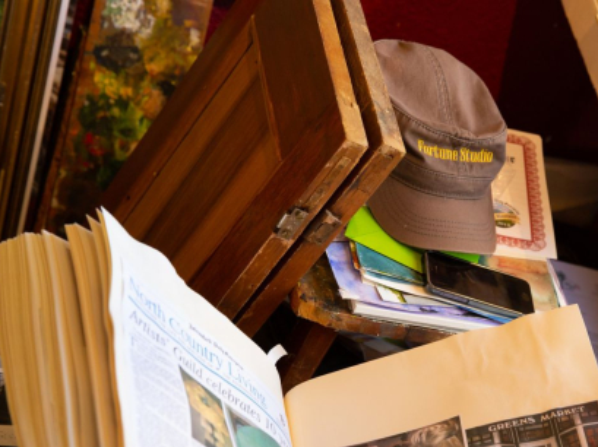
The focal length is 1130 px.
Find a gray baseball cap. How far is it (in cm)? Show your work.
Location: (440, 152)
Opposite edges: (429, 47), (449, 250)
Size in pixels = sqrt((449 - 429)^2 + (250 - 47)^2) = 204 px
Physical size ≈ 20.2 cm
Depth = focal length * physical size / size in pixels = 1130 * 20.2 / 204 = 111.9 cm
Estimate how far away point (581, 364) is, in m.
0.978
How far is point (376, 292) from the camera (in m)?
1.072
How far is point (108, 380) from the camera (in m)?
0.742
